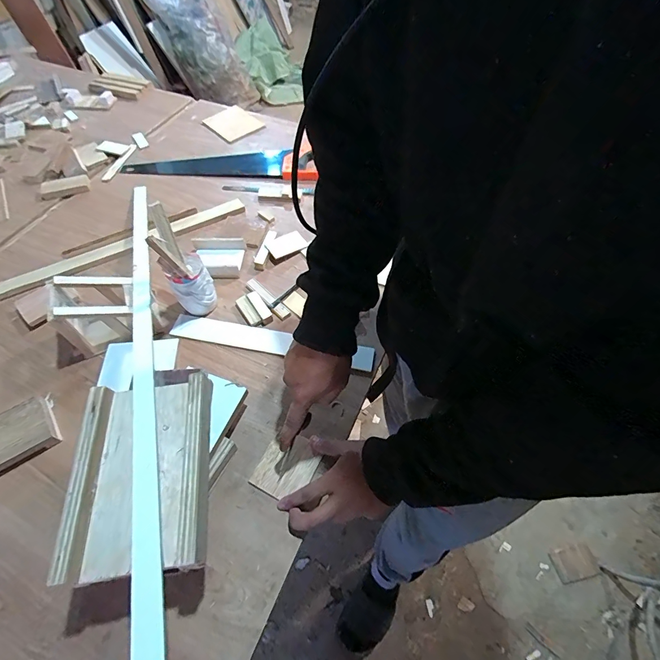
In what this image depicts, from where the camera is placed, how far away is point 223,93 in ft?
7.818

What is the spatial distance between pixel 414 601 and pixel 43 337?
1098 mm

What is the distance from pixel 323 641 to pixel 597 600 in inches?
30.38

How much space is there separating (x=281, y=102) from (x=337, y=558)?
8.817ft

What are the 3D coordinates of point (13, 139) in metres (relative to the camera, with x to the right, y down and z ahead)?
(-0.804, -0.485, 0.935)

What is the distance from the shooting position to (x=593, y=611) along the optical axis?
1019 mm

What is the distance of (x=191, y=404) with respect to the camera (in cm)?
43.0

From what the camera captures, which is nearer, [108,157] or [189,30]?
[108,157]

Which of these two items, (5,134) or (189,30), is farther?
(189,30)

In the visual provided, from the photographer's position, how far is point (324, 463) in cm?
50.1

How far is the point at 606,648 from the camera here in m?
0.972

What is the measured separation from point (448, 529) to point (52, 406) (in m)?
0.661

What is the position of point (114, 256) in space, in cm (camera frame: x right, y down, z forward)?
(-41.8, -14.3, 71.6)

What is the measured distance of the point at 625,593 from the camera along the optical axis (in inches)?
41.03

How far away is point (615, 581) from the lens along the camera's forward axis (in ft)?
3.472

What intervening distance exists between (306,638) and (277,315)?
90.7 cm

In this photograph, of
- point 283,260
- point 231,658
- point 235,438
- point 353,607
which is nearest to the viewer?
point 231,658

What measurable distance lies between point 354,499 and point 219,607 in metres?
0.194

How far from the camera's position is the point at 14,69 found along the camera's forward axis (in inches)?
46.28

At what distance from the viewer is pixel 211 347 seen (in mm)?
603

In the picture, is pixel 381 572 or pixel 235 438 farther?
pixel 381 572

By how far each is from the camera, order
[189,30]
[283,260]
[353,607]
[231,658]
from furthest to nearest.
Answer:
1. [189,30]
2. [353,607]
3. [283,260]
4. [231,658]

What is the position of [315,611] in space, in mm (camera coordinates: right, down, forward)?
(-41, 773, 1010)
